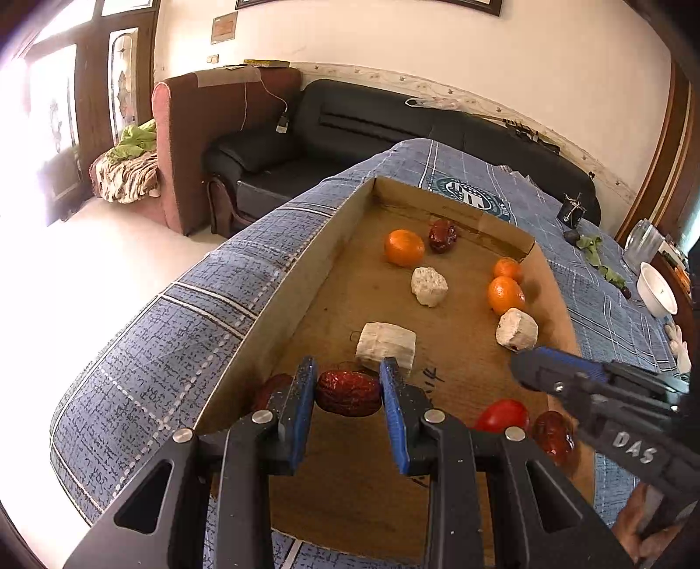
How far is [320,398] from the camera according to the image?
10.1 centimetres

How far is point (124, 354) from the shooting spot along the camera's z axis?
0.394ft

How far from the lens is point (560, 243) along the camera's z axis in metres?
0.359

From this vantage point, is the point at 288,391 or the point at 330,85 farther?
the point at 330,85

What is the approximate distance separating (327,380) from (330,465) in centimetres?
4.9

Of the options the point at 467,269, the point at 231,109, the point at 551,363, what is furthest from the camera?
the point at 231,109

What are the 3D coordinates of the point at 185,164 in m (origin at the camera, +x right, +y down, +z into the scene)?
(-0.811, -0.645, 1.043)

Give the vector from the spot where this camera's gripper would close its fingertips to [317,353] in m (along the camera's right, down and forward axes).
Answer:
(-0.018, 0.000, 0.024)

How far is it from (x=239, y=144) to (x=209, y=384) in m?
1.326

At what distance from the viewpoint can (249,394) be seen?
0.118 meters

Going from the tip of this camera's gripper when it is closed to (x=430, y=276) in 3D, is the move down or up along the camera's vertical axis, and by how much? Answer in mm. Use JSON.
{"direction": "up", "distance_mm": 48}

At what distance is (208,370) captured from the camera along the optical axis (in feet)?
0.425

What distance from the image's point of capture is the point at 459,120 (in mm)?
1067

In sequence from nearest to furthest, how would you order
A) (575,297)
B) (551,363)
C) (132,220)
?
(551,363)
(575,297)
(132,220)

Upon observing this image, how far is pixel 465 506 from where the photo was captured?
40 mm

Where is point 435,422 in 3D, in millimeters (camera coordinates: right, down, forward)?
(26, 38, 71)

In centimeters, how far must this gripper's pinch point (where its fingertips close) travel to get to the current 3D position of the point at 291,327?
4.5

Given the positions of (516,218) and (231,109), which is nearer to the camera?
(516,218)

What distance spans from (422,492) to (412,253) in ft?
0.549

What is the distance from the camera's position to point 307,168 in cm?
123.9

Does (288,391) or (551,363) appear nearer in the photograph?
(288,391)

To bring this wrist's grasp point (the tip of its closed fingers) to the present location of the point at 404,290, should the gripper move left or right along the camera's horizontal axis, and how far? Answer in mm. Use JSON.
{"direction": "right", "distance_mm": 42}

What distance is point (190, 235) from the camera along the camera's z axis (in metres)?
1.345

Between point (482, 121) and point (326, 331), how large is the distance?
1465mm

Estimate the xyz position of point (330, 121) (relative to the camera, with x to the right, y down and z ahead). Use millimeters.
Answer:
(-102, -975, 1285)

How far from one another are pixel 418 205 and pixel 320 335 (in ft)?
0.627

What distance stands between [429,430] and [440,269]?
182 mm
